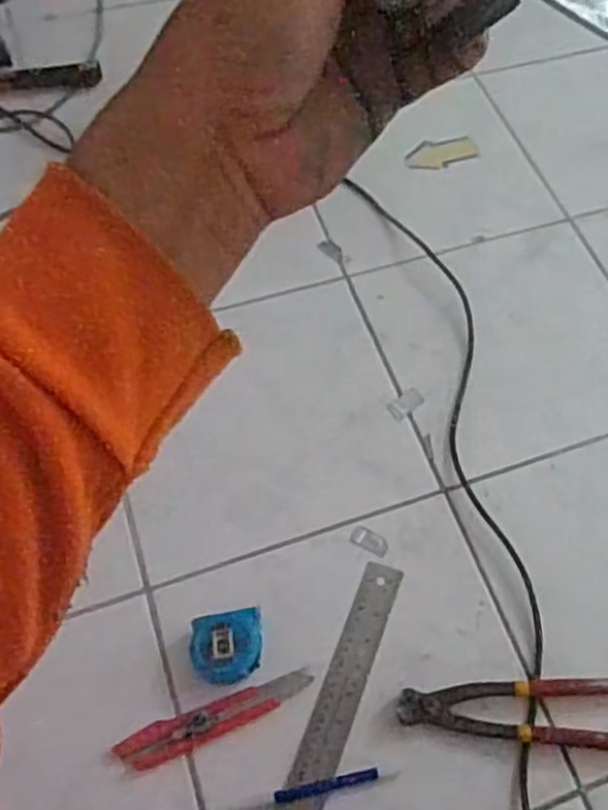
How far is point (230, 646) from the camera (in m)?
0.663
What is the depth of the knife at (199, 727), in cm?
66.5
